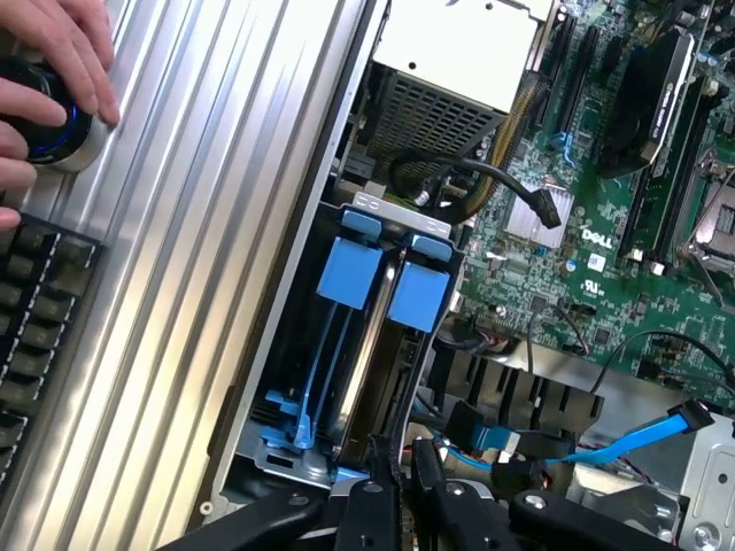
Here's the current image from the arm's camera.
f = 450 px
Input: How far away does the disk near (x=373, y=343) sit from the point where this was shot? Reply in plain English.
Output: Roughly 0.200m from the viewpoint.
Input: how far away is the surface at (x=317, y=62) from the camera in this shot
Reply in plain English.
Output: It's roughly 0.354m from the lens.
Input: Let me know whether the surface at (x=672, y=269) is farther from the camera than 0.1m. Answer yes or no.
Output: Yes.
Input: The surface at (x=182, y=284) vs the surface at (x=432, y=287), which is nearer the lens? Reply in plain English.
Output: Closer: the surface at (x=432, y=287)
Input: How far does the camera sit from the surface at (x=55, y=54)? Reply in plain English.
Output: The depth is 0.278m.
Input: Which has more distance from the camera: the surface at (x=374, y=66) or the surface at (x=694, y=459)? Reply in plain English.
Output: Farther: the surface at (x=694, y=459)
